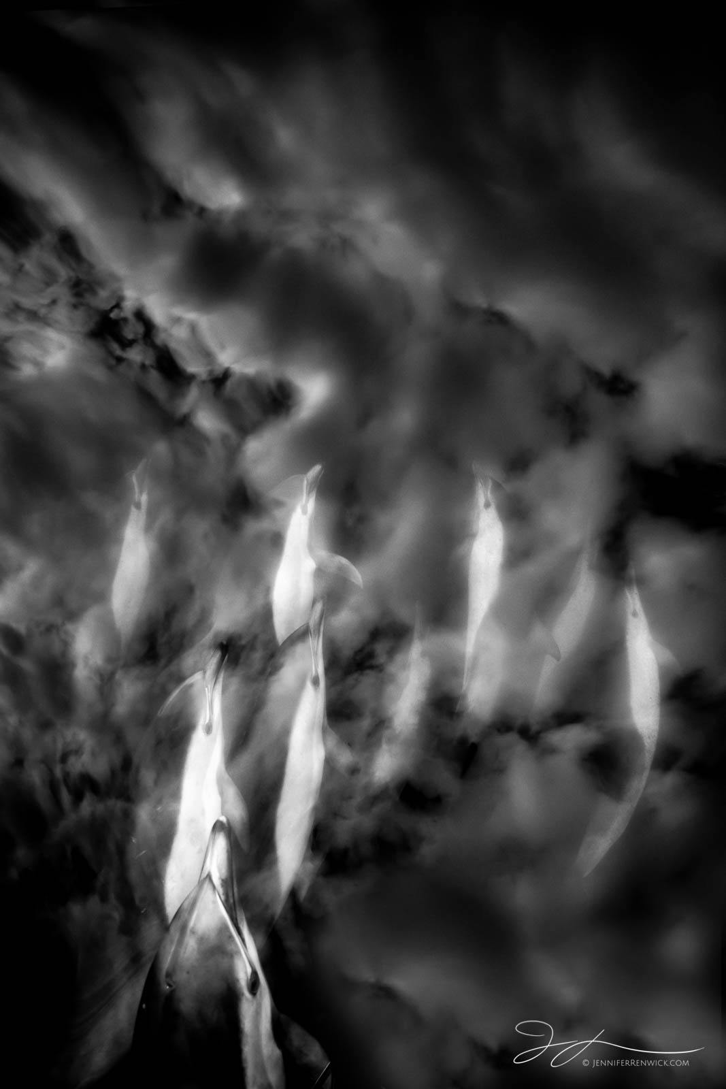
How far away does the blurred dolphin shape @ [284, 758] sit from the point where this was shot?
It's roughly 4233 mm from the lens.
